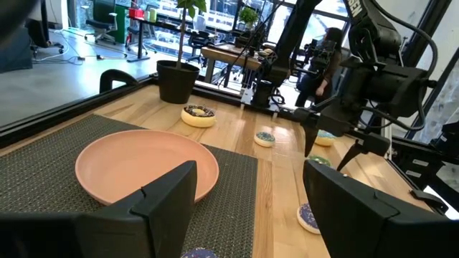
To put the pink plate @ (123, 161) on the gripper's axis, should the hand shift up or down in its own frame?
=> down
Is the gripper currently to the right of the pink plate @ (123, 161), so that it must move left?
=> yep
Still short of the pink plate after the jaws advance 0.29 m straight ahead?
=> nope
